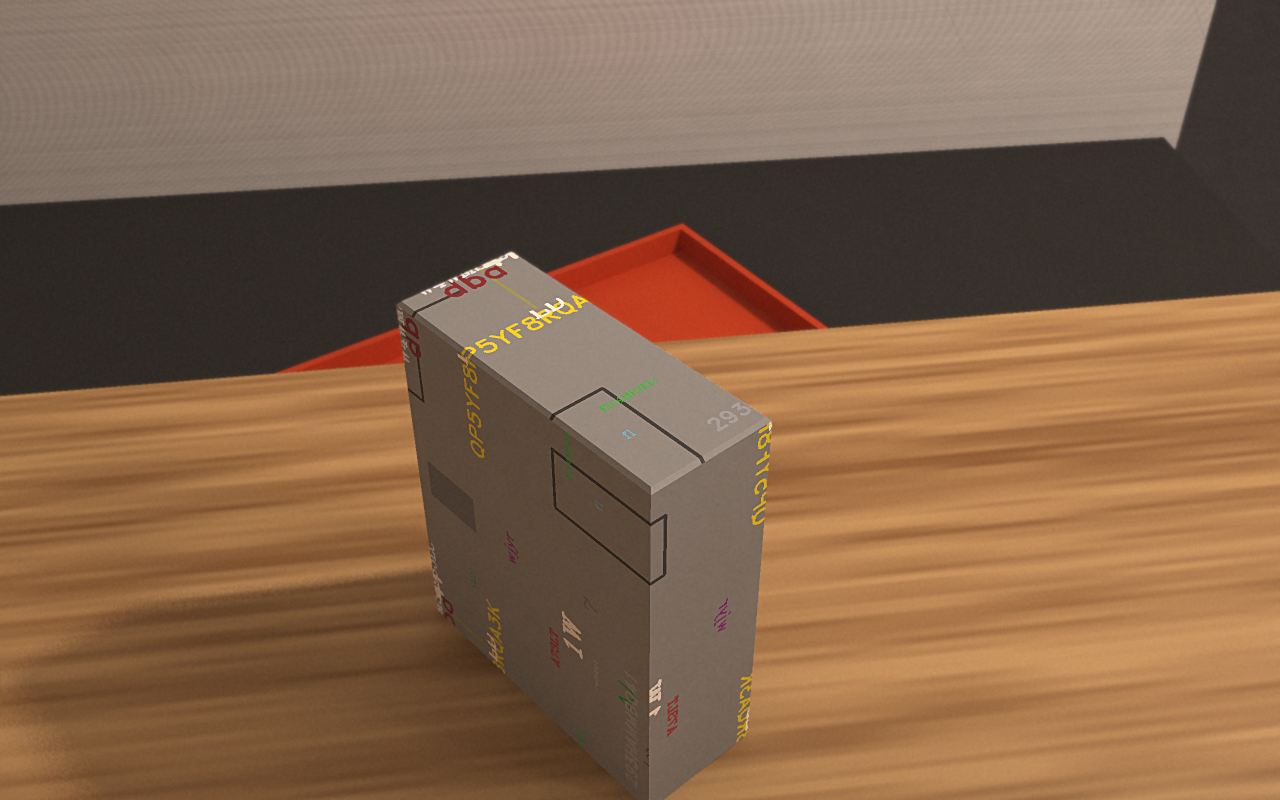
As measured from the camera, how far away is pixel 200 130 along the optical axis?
3.035 feet

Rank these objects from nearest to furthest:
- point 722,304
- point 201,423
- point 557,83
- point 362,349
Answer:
point 201,423 < point 362,349 < point 722,304 < point 557,83

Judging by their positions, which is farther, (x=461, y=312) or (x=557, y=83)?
(x=557, y=83)

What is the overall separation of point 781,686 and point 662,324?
53.7 centimetres

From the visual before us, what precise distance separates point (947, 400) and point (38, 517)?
0.243 meters

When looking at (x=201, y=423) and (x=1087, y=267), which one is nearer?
(x=201, y=423)

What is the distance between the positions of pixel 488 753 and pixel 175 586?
93 millimetres

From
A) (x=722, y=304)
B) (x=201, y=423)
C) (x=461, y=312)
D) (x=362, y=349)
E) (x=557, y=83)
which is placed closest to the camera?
(x=461, y=312)

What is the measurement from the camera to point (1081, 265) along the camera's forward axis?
34.67 inches

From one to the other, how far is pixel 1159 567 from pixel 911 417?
7.7 cm

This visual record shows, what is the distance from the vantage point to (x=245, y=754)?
0.283 meters

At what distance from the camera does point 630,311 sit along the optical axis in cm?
83.4

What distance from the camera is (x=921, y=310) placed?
2.756ft

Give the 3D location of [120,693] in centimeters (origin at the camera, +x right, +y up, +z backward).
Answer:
(-11.4, -6.5, -29.5)

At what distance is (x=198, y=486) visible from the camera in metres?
0.349

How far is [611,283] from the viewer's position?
858mm

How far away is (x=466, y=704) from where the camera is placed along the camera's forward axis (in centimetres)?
29.3

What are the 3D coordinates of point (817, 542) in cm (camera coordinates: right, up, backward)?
(4.4, -3.5, -33.2)

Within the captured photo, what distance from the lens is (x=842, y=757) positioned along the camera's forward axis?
0.282 metres

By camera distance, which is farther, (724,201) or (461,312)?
(724,201)

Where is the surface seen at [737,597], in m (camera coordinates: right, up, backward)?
(0.018, -0.037, -0.254)

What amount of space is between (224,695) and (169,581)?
41 millimetres

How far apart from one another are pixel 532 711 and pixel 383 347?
519 mm
